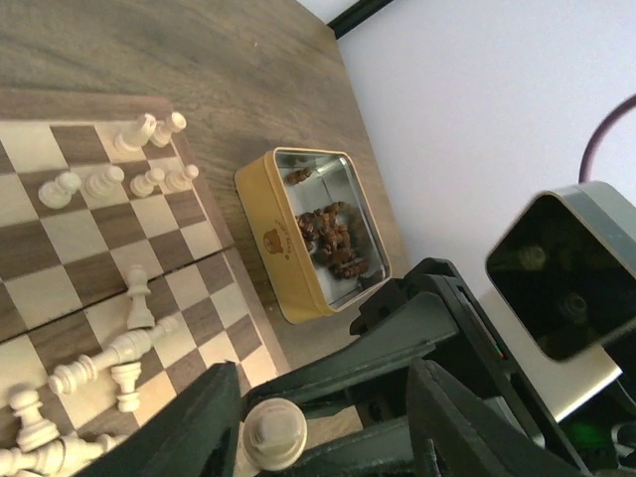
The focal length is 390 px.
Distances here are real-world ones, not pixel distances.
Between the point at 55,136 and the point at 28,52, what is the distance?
0.280ft

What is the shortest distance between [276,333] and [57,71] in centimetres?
29.3

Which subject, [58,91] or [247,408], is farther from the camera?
[58,91]

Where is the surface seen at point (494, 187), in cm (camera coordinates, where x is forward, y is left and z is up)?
(72.1, -32.1, 10.2)

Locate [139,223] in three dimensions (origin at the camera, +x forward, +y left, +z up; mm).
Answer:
(282, 133, 14)

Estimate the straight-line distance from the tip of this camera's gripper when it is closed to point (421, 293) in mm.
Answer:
65

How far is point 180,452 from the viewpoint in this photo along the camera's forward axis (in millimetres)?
58

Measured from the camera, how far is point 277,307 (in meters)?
0.412

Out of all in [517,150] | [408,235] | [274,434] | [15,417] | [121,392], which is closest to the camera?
[274,434]

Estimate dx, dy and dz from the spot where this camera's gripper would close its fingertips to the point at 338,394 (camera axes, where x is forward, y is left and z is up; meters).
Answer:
(0.055, -0.006, -0.024)

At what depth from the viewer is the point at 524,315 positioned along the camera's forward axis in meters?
0.129

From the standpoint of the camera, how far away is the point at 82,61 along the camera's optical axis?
315 millimetres

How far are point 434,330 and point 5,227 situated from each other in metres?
0.232

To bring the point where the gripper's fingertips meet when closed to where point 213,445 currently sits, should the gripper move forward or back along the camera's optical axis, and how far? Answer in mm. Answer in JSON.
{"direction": "back", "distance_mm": 20}

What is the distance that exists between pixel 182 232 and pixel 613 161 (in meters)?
0.675

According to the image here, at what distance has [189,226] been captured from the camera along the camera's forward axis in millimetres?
317

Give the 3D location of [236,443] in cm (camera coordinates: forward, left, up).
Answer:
(9.1, 2.0, -4.7)

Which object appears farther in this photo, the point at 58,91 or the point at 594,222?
the point at 58,91

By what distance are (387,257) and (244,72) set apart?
1.015ft

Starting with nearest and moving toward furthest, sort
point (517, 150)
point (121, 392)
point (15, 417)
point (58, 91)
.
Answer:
point (15, 417) → point (121, 392) → point (58, 91) → point (517, 150)

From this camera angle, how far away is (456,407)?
0.067 m

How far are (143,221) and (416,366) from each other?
253 mm

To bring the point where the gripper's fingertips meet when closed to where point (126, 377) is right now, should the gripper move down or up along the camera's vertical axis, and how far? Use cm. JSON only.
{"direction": "down", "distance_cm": 4.5}

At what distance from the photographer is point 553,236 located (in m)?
0.114

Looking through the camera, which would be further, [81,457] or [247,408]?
[81,457]

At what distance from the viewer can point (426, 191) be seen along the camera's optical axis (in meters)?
0.785

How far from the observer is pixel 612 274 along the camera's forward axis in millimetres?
102
